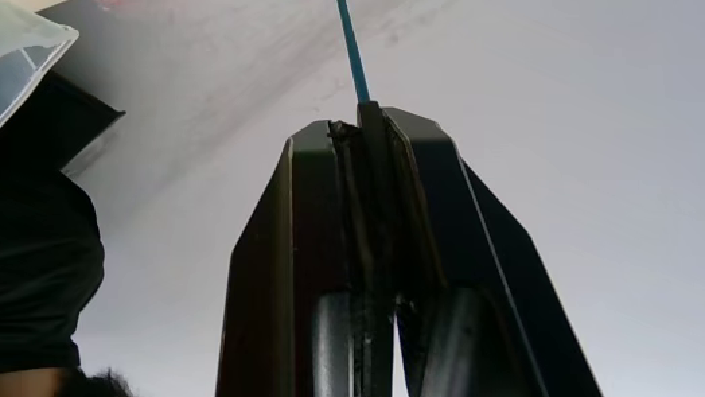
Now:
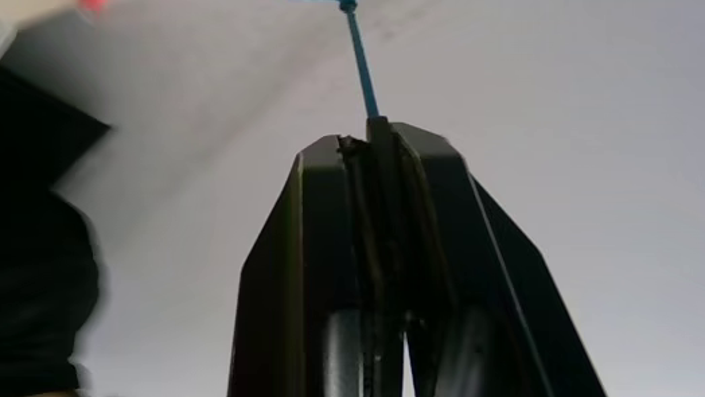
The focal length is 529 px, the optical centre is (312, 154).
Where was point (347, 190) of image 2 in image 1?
on the gripper
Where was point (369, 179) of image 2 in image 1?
on the gripper
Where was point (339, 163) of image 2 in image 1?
on the gripper
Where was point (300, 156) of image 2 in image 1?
on the gripper
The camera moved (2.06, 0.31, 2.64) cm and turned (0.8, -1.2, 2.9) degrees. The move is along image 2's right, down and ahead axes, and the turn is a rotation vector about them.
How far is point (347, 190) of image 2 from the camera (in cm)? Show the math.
In image 1: it moves with the camera, so can't triangulate
Depth by eye: about 7.2 cm
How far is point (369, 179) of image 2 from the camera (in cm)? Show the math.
In image 1: it moves with the camera, so can't triangulate
Depth by eye: about 7.9 cm
